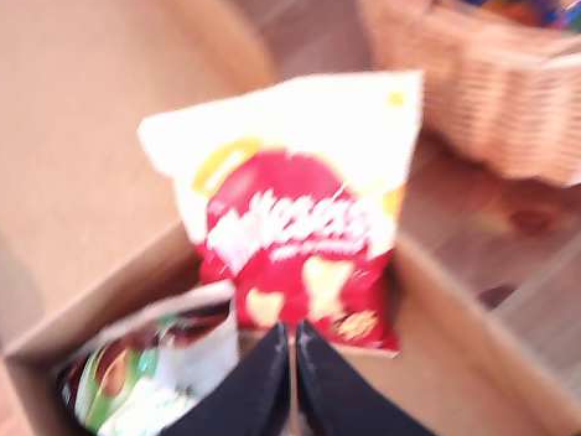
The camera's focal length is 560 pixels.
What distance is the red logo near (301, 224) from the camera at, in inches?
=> 11.2 in
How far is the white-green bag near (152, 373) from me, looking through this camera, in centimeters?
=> 28.4 cm
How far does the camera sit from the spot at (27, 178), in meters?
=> 0.312 m
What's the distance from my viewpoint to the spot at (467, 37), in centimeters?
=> 26.6 cm
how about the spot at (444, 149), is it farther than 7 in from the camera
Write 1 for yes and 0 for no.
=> 1
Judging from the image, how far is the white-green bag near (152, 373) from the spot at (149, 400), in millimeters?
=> 15 mm
